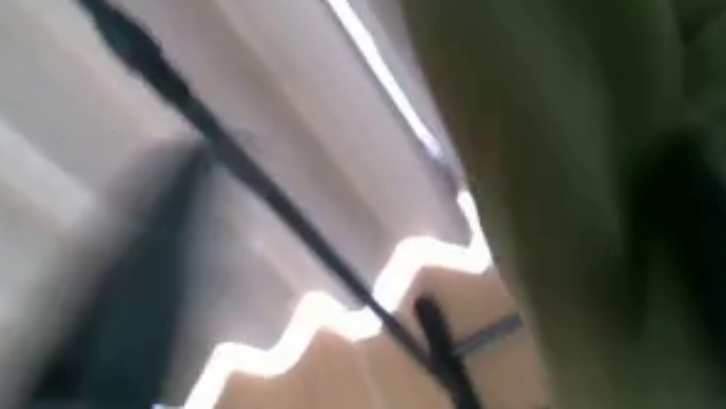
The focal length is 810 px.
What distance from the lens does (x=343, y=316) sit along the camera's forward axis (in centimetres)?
142.1

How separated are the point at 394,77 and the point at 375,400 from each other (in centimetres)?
54.7

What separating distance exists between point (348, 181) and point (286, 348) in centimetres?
37.2

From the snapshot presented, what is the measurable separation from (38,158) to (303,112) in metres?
0.349

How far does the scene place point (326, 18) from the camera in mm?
965

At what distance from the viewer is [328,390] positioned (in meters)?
1.360

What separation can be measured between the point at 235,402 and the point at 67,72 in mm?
715

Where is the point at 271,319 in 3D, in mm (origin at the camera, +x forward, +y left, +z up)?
(1414, 165, -200)

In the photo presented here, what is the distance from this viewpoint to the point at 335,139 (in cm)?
116.5

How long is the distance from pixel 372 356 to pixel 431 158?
1.228 ft

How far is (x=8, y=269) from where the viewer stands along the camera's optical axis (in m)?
1.146

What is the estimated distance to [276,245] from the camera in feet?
4.161

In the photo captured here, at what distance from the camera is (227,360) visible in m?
1.471

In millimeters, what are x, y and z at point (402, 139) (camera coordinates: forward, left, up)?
(1145, -51, 93)

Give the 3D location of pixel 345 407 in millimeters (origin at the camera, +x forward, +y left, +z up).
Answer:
(1327, 33, -332)

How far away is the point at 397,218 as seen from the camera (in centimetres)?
132.3

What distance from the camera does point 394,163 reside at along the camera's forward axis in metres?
1.194
